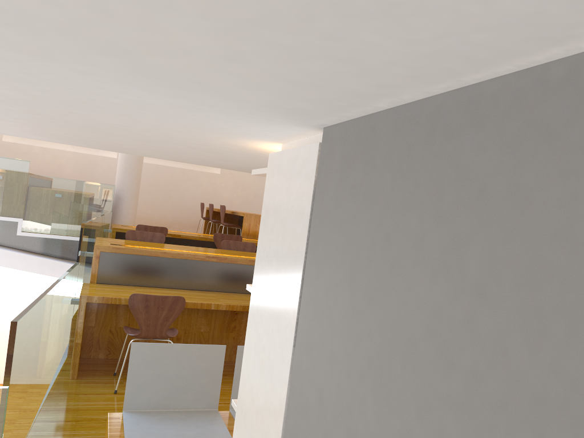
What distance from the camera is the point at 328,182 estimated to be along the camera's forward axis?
977mm

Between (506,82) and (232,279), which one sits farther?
(232,279)

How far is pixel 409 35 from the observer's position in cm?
49

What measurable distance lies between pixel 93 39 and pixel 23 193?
6838 millimetres

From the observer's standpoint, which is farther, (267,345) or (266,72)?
(267,345)

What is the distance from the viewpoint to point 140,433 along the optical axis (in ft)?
7.20

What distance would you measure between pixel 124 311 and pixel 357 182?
3.72 m

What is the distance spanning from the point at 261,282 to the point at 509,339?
85 centimetres

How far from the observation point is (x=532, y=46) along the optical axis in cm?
47

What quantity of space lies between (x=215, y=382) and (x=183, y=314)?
1.89m

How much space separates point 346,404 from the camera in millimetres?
811

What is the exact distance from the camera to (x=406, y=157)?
732 millimetres

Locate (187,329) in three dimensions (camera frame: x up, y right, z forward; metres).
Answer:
(-0.96, -0.90, 4.36)

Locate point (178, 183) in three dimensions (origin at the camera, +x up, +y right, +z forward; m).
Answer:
(0.76, -2.47, 11.00)

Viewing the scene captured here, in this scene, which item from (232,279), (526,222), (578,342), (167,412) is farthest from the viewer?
(232,279)

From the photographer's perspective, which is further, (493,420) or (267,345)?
(267,345)

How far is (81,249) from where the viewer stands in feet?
14.0

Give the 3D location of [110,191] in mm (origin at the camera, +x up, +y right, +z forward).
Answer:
(387, -2541, 7075)

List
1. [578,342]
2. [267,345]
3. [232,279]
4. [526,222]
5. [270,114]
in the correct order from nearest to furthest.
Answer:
1. [578,342]
2. [526,222]
3. [270,114]
4. [267,345]
5. [232,279]

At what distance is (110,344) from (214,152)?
2928mm

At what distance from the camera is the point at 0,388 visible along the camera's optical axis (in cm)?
212

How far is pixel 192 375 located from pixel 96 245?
2.03m

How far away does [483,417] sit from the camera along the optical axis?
0.53 meters
